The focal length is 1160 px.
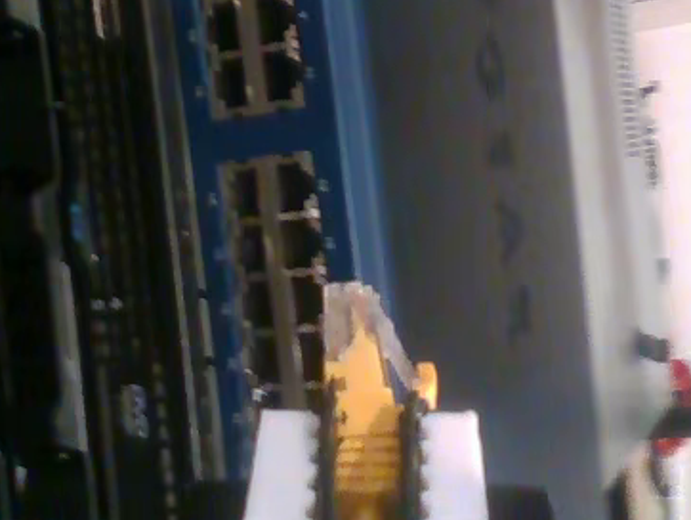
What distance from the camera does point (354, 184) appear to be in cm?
27.7

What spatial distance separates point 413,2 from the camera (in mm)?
319

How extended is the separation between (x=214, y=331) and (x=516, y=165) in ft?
0.476

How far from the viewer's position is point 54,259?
0.970 feet

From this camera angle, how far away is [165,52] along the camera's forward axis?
28.6 cm

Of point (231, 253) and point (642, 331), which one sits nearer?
point (231, 253)

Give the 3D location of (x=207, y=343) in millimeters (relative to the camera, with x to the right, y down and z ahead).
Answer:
(-35, 21, 294)

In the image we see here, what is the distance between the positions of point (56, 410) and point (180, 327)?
0.040 metres

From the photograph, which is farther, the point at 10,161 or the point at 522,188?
the point at 522,188

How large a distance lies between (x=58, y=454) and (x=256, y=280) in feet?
0.225

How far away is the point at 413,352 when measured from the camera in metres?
0.298

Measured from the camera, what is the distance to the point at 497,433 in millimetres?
355

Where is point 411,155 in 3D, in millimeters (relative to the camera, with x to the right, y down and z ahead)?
(18, -28, 308)

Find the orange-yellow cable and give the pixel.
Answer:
(361,473)

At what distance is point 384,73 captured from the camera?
0.296 meters

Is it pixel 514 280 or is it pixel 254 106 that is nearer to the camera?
pixel 254 106

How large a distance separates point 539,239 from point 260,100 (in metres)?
0.162

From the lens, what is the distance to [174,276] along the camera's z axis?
0.286 metres
